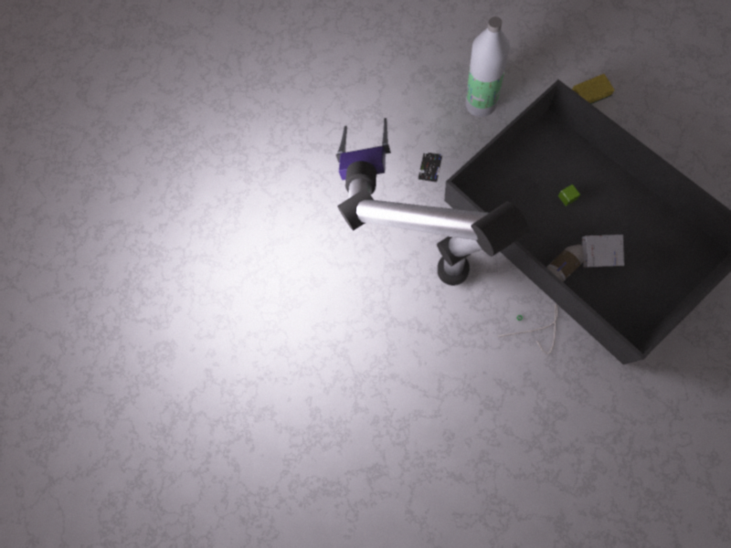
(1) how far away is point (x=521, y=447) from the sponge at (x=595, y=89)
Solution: 97 cm
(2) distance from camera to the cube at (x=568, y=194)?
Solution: 131 cm
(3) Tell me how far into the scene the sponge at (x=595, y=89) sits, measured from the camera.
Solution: 139 cm
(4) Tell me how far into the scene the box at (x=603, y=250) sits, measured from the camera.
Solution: 122 cm
